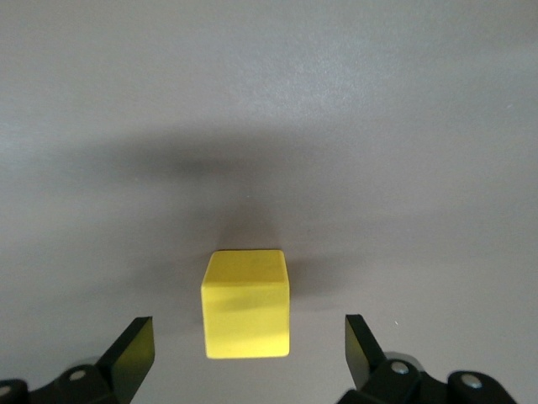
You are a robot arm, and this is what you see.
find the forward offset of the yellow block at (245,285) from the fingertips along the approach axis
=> 1.8 cm
